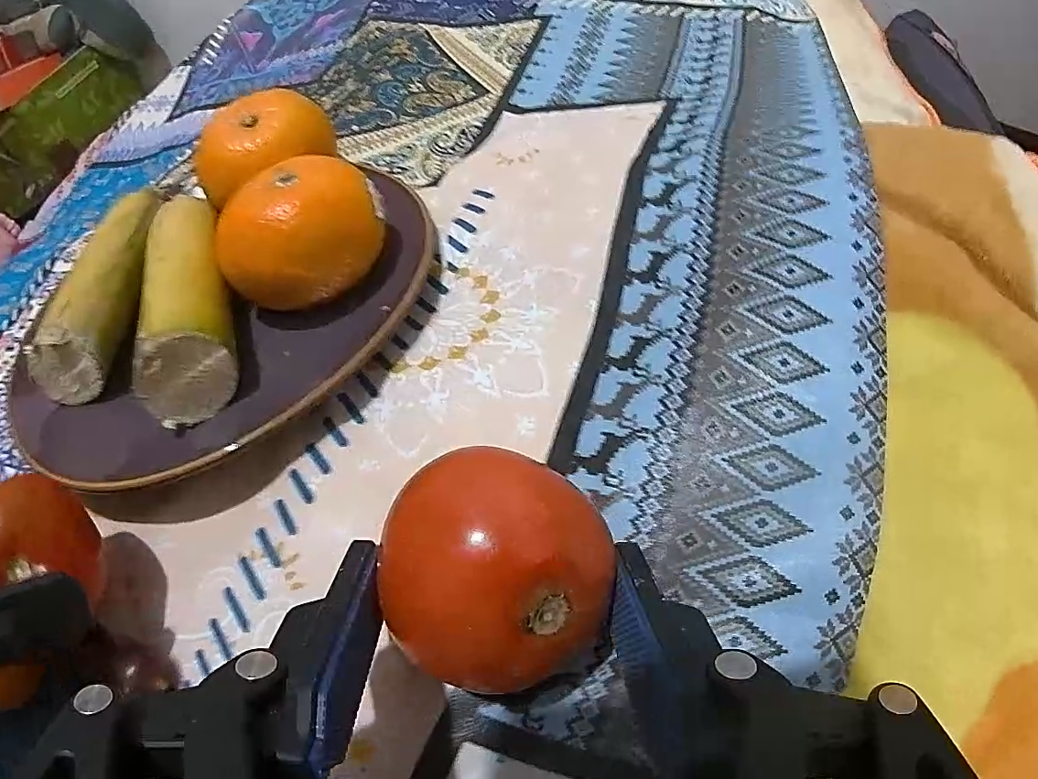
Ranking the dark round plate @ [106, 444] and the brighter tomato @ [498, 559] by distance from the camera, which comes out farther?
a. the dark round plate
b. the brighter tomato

a. the dark round plate

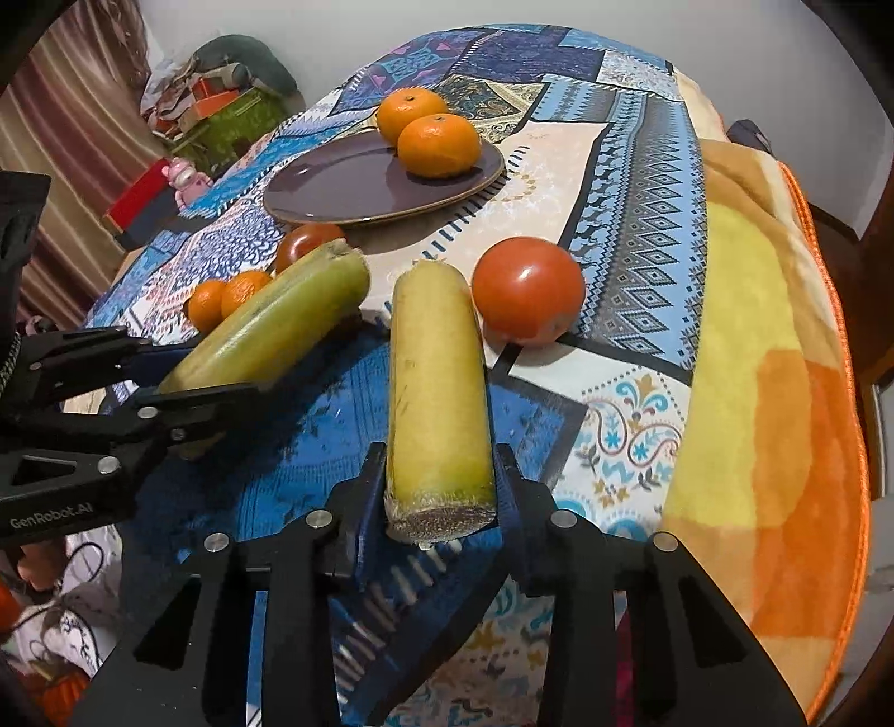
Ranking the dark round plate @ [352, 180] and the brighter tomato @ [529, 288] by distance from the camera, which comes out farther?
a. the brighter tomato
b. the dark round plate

b. the dark round plate

